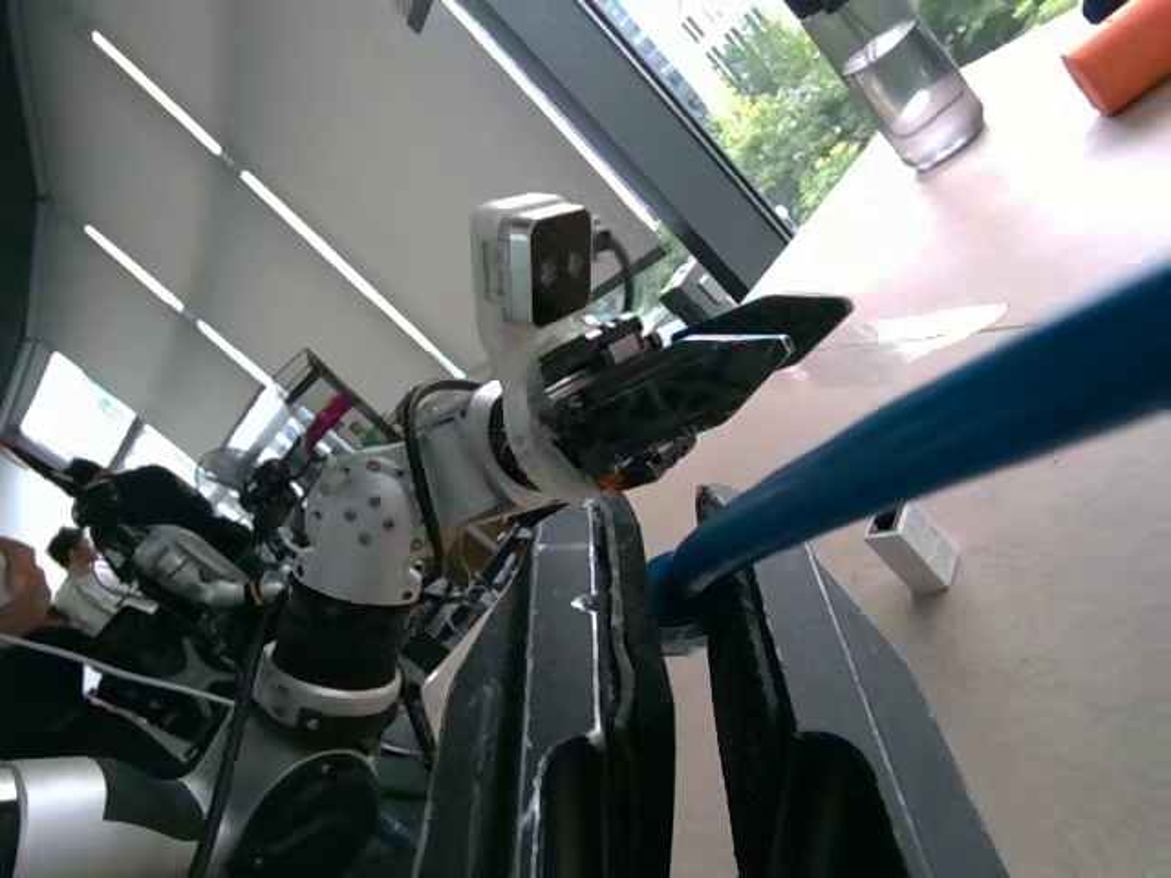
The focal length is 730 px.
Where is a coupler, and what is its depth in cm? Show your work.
Position in the image: (915, 544)
Edge pixels: (893, 570), (940, 526)
Size in pixels = √((940 − 893)² + (570 − 526)²) = 64 px
True size ≈ 2.5 cm
Distance from the camera = focal length × true size / size in pixels = 730 × 2.5 / 64 = 28.5 cm
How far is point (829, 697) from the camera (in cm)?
6.1
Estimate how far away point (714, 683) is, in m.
0.075
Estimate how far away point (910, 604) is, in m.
0.281
